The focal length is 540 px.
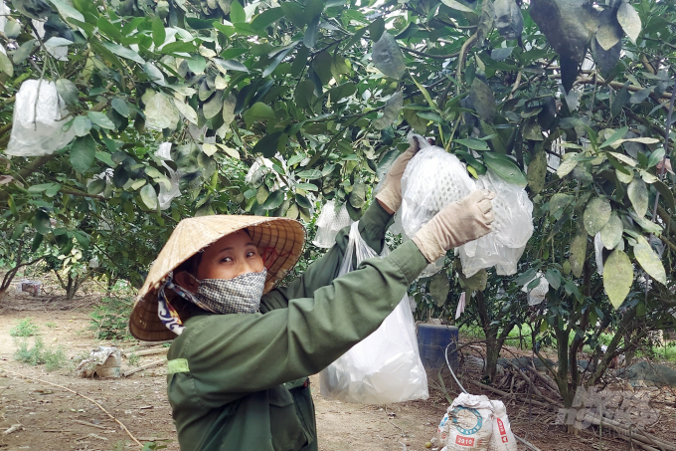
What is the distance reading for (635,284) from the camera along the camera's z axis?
11.8ft

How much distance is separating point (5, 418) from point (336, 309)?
408 cm

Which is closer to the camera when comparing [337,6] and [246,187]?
[337,6]

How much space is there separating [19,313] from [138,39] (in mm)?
10454

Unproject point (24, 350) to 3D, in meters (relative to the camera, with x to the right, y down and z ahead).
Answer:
(-3.56, 1.42, 6.18)

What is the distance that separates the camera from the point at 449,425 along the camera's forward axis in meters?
3.38

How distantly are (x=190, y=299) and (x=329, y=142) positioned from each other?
649 millimetres

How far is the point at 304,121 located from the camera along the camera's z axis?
4.93ft

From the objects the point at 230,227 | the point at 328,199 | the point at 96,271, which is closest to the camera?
the point at 230,227

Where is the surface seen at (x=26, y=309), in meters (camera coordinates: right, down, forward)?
(-6.01, 1.61, 10.50)

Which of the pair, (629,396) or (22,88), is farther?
(629,396)

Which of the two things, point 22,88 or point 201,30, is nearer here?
point 22,88

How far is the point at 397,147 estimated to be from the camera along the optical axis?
57.1 inches

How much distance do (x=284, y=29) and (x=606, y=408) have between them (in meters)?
3.80

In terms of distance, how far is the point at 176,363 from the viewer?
1.17 m

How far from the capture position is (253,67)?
1387mm

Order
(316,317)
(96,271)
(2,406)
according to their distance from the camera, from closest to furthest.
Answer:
(316,317), (2,406), (96,271)

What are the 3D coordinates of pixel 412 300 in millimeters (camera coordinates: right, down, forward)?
(654, 658, 4805)

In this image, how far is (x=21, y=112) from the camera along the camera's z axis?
4.47 ft

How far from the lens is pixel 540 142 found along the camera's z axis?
1254 millimetres

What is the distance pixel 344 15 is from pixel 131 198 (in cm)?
115

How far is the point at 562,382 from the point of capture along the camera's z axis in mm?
4262

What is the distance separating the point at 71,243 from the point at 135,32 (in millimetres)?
1253
